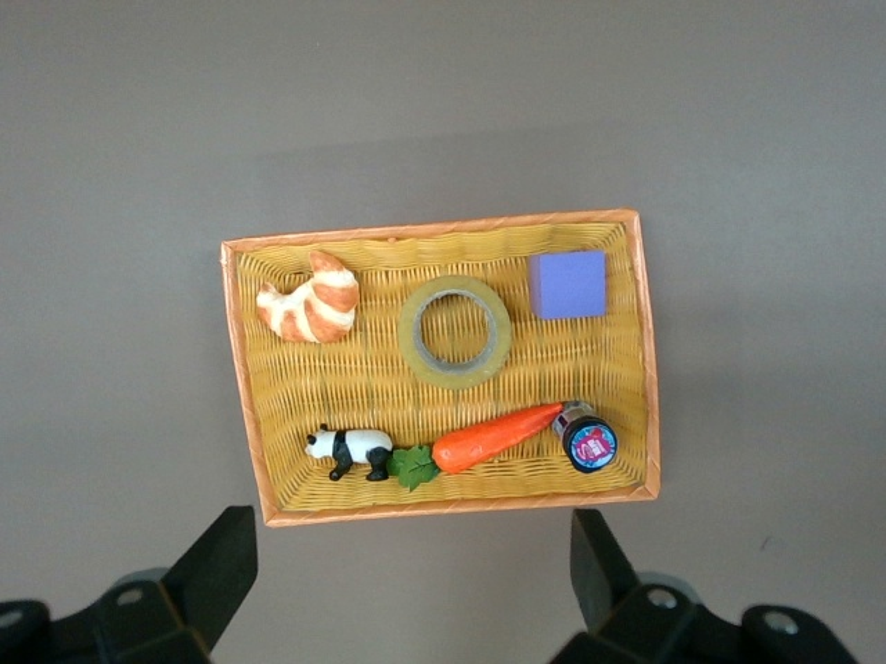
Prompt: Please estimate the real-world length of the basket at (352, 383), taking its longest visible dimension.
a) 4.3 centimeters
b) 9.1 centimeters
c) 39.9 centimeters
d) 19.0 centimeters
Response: c

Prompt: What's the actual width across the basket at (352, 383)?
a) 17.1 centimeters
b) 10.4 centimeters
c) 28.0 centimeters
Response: c

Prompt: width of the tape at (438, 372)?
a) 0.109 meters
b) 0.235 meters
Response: a

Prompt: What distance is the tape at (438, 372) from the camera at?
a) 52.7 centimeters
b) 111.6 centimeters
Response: a

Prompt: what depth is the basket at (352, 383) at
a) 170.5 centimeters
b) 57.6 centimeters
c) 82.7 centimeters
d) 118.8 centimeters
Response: b

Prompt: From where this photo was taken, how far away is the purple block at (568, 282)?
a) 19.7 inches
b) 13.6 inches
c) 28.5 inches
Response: a

